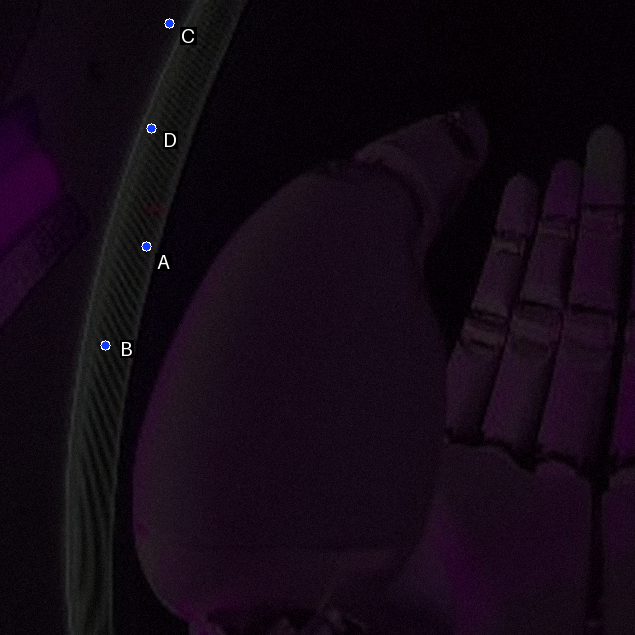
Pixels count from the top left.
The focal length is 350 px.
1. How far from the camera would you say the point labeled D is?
1.39 metres
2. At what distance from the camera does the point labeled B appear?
1.49 metres
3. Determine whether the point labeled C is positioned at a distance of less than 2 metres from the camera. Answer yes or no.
yes
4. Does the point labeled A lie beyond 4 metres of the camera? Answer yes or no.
no
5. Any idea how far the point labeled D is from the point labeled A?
0.41 metres
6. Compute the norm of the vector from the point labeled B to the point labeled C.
1.19 metres
